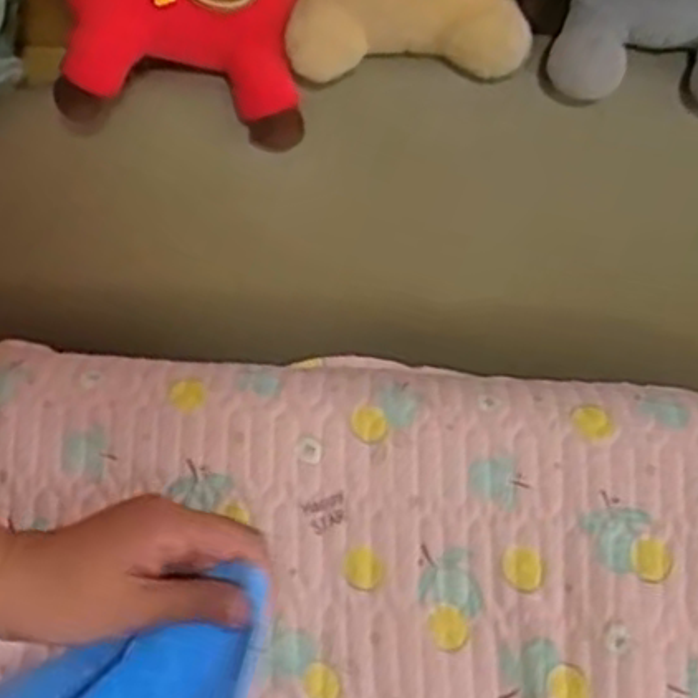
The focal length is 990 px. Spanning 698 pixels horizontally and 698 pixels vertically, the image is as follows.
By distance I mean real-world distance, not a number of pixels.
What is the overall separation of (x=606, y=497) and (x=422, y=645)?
16.4cm

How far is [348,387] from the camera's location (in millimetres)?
745

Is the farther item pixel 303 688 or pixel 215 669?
pixel 303 688

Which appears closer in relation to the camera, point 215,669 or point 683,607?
point 215,669

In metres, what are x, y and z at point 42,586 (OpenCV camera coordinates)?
(-0.136, 0.105, 0.441)

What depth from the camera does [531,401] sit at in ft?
2.41

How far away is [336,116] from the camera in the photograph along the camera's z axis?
75.1 cm

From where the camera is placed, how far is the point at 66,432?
0.71 meters

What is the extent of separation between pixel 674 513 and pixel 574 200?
0.24 m

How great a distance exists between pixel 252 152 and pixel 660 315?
0.35 m

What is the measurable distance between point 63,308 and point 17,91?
18.1cm

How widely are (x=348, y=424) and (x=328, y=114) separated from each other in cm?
23.3

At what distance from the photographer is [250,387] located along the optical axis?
73.9 centimetres

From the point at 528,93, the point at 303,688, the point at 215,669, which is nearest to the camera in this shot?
the point at 215,669

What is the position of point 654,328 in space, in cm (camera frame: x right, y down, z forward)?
(24.4, -1.7, 80.3)

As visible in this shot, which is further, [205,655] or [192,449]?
[192,449]

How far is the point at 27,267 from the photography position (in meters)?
0.84

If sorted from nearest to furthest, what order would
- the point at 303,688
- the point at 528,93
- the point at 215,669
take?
the point at 215,669
the point at 303,688
the point at 528,93

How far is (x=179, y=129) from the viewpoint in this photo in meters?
0.78

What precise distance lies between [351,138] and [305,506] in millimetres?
280

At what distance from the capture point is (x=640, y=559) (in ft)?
2.26

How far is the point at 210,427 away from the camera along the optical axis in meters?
0.72

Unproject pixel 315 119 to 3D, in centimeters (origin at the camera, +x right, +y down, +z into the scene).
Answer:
(-2.6, -17.4, 75.3)
